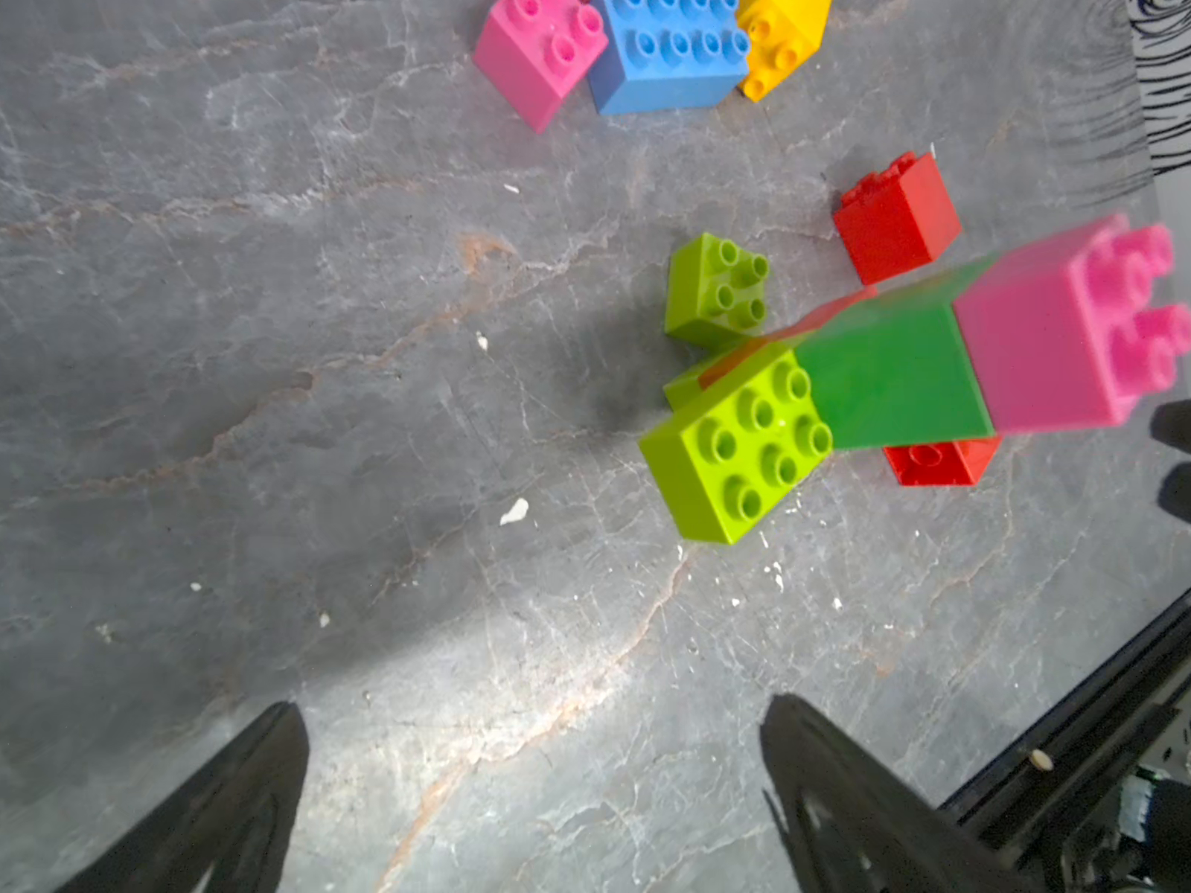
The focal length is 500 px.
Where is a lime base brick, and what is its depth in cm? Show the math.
Location: (745, 438)
Opposite edges: (667, 504), (811, 400)
Apparent size = √((811 - 667)² + (504 - 400)²) = 178 px
Physical size ≈ 5.1 cm
Distance from the camera = focal length × physical size / apparent size = 500 × 5.1 / 178 = 14.3 cm
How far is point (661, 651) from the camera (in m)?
0.19
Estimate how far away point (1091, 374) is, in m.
0.10
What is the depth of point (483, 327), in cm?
16.7
